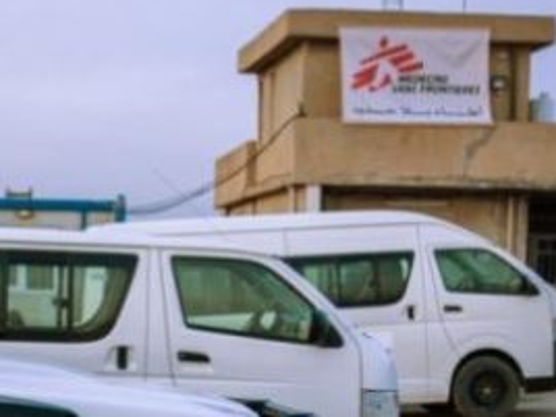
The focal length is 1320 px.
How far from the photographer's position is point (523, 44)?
29.4 meters

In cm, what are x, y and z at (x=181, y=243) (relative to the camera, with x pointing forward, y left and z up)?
(868, 64, -23)

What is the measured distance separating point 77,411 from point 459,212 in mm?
23353

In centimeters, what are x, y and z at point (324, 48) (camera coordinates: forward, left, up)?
(2853, -98, 341)

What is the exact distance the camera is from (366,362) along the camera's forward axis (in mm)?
8702

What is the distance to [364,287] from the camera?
14.7 m

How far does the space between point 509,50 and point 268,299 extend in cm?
2158

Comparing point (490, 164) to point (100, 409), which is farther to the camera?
point (490, 164)

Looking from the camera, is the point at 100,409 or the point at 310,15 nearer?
the point at 100,409

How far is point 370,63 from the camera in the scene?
89.2 ft

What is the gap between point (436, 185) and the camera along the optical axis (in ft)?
85.7

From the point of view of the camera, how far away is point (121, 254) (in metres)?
8.56

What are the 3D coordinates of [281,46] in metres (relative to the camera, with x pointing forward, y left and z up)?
(29.55, -0.05, 3.59)

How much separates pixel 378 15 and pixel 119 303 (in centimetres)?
2017

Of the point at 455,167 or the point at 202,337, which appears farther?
the point at 455,167

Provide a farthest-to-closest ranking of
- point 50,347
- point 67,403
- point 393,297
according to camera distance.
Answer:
point 393,297 > point 50,347 > point 67,403

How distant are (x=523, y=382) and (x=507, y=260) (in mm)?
1379

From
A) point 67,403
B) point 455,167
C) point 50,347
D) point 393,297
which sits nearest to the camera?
point 67,403

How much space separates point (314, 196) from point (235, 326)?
17.3m

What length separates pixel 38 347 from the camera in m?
8.32

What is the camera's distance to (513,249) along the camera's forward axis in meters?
26.5

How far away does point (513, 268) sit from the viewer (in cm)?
1515

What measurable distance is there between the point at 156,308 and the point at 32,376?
166 inches
